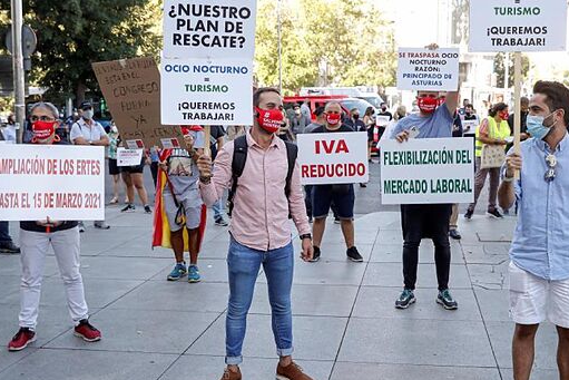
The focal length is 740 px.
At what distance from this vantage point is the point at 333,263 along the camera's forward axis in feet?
28.5

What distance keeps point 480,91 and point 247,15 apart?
7700 centimetres

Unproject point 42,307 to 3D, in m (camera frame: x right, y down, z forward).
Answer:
(-2.18, 1.06, 6.80)

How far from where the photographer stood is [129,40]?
2801cm

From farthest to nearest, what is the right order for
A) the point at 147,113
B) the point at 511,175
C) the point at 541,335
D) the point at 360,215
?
the point at 360,215
the point at 147,113
the point at 541,335
the point at 511,175

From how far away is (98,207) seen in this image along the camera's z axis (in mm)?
6010

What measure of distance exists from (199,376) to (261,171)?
58.5 inches

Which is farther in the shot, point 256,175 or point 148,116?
point 148,116

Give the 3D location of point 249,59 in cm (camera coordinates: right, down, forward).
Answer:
(-26, -97, 551)

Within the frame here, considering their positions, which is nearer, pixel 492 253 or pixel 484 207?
pixel 492 253

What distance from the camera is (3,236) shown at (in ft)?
30.8

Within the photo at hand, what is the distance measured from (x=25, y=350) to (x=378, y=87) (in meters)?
60.2

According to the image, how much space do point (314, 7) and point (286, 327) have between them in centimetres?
4868

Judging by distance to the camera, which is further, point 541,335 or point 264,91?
point 541,335

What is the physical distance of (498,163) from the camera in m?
11.9

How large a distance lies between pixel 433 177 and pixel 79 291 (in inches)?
131

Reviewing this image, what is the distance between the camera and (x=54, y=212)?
5784 millimetres

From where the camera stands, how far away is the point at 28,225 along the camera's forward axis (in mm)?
5770

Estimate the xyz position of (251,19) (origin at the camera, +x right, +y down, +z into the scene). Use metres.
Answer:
(-0.25, -1.30, 5.66)

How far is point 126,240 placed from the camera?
10357 mm

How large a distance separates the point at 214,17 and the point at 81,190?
5.69ft

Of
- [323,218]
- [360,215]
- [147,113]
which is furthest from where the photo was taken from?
[360,215]

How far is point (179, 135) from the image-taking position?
6.15 m
